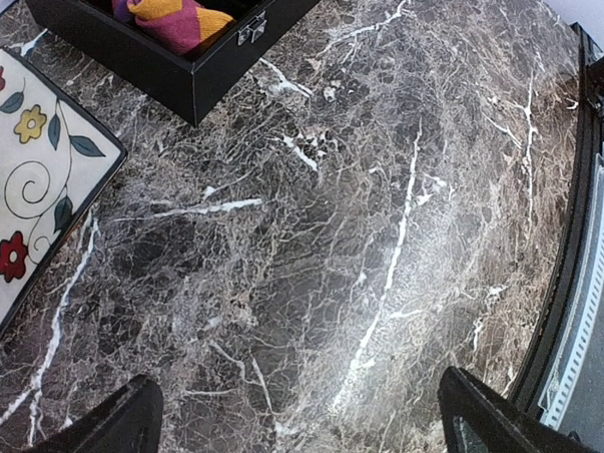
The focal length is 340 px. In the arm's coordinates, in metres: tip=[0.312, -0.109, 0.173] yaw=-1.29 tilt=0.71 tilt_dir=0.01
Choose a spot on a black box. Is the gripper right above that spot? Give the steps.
Black box: pixel (267, 2)
Going straight down, the gripper lands at: (252, 341)
Gap right in the image: about -0.003 m
Gap up in the image: about 0.238 m
Image right, in the arm's axes = (cos(yaw), sin(yaw)) = (cos(-1.29), sin(-1.29)) = (0.277, -0.961)
Image up, in the arm's axes = (-sin(yaw), cos(yaw)) = (0.961, 0.277)
Move = gap right * image right + gap up * image up = -0.003 * (0.277, -0.961) + 0.238 * (0.961, 0.277) = (0.228, 0.069) m
Target = tip + move = (0.312, -0.109) + (0.228, 0.069) = (0.540, -0.040) m
Length of the move = sqrt(0.228^2 + 0.069^2) = 0.238 m
Lined up (within 0.02 m)? 0.238 >= 0.02, so no
